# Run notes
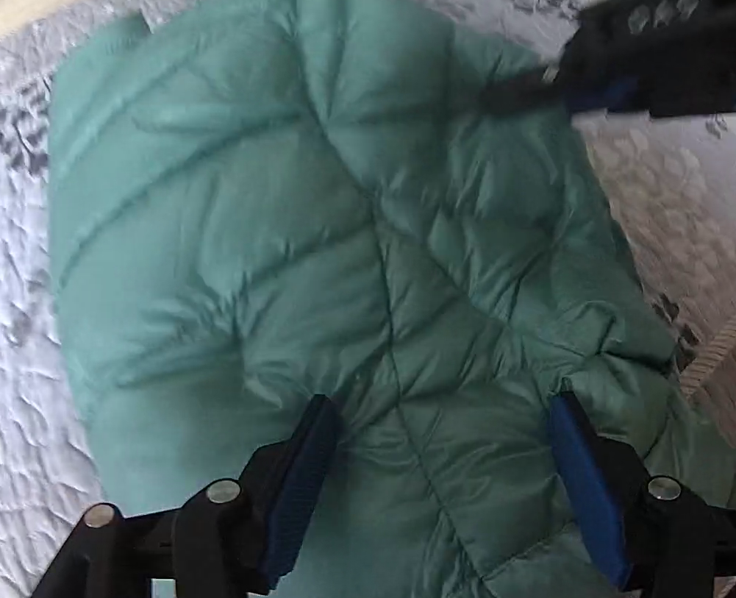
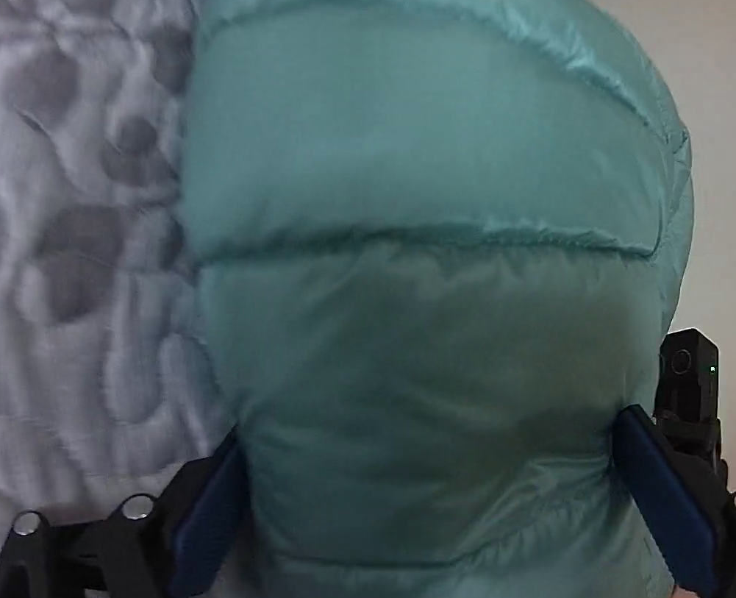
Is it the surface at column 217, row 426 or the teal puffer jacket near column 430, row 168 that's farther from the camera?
the surface at column 217, row 426
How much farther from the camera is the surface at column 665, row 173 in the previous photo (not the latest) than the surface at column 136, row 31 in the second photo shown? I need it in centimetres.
24.9 centimetres
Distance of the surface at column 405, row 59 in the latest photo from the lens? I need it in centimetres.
8.2 centimetres
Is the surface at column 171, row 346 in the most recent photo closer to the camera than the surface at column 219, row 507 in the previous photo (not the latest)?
no
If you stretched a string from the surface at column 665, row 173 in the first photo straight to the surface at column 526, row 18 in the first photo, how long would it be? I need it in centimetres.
24.7 centimetres
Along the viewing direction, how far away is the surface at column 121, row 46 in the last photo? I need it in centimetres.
8.7 centimetres
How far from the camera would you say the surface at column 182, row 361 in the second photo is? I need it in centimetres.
10.5 centimetres
